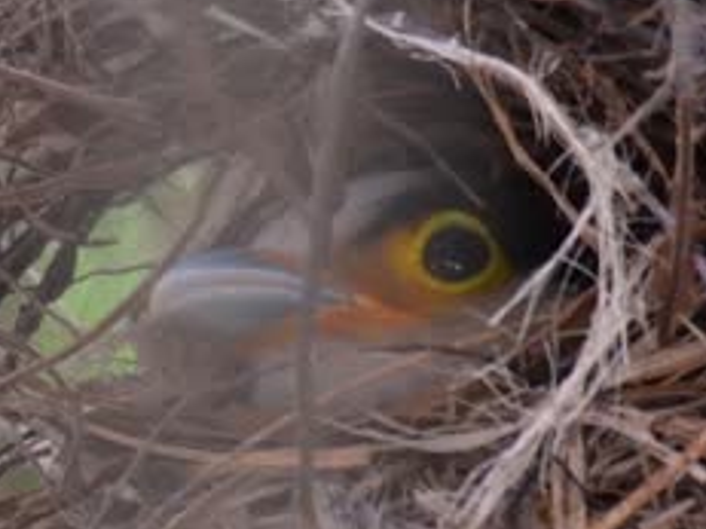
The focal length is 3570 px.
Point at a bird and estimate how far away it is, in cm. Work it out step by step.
Position in the image: (368, 288)
Endpoints: (157, 380), (548, 197)
Span in the image = sqrt((548 - 157)^2 + (380 - 197)^2) = 432 px
Physical span: about 3.7 cm
Depth = focal length * physical span / span in the image = 3570 * 3.7 / 432 = 30.6 cm
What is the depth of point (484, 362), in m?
0.289
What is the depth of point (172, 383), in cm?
29.4
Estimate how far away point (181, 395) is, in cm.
29.2
